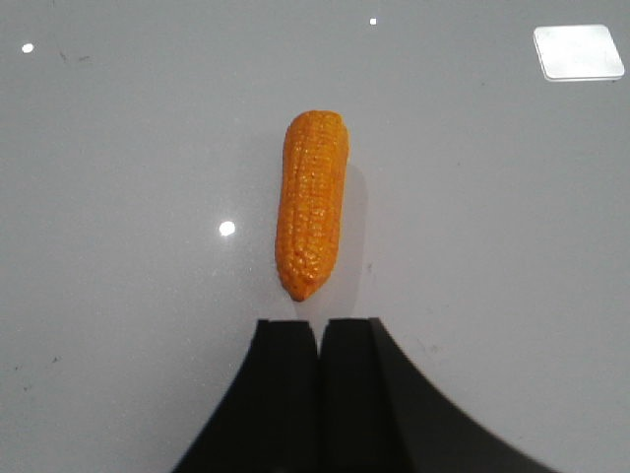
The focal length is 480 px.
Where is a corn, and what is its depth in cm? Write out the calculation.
Location: (316, 140)
Edges: (280, 203), (340, 208)
Apparent span = √((340 − 280)² + (208 − 203)²) = 60 px
Real span ≈ 3.8 cm
Distance from the camera = focal length × real span / apparent span = 480 × 3.8 / 60 = 30.4 cm
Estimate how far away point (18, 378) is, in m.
0.293
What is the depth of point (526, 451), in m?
0.254
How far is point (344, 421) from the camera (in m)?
0.085
